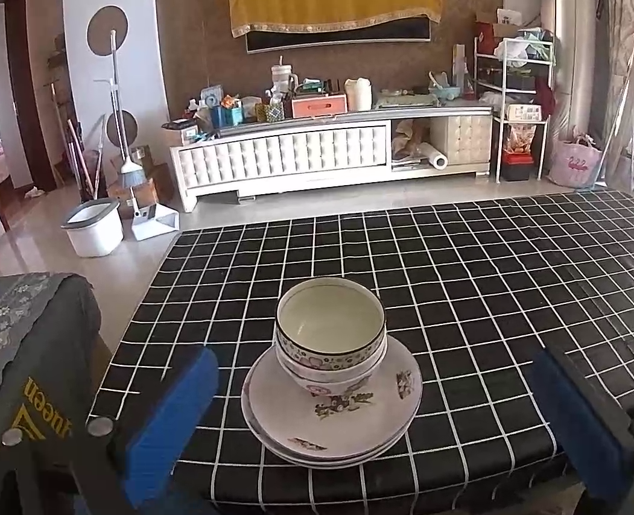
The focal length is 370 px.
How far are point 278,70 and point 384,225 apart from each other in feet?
4.476

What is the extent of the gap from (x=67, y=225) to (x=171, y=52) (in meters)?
1.111

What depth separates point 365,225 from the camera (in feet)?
2.339

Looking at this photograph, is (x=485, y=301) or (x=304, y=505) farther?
(x=485, y=301)

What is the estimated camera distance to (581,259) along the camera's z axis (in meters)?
0.527

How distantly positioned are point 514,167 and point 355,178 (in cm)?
88.9

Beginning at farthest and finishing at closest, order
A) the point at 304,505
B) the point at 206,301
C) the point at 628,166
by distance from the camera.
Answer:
the point at 628,166 > the point at 206,301 > the point at 304,505

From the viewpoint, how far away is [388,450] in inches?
12.76

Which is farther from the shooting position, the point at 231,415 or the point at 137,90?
the point at 137,90

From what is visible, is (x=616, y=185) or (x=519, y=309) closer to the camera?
(x=519, y=309)

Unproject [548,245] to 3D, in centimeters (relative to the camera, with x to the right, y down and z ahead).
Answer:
(41.5, -1.7, 57.7)

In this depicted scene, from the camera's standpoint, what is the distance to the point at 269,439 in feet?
1.017

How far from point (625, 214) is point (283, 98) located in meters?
1.506

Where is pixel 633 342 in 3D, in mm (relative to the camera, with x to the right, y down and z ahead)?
(418, 125, 353)

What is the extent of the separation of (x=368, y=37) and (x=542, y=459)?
6.583 ft

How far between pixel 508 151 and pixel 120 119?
2.010m

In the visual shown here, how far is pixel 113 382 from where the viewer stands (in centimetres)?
43.0

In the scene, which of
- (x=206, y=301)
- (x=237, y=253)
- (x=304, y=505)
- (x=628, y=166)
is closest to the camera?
(x=304, y=505)

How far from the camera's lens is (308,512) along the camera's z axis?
30.0cm

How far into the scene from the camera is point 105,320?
1.219 m

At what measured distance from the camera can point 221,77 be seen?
1.886 m

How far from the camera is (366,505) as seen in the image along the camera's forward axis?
0.295 meters

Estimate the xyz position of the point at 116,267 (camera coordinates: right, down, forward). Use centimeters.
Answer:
(-93.3, 5.6, 153.1)
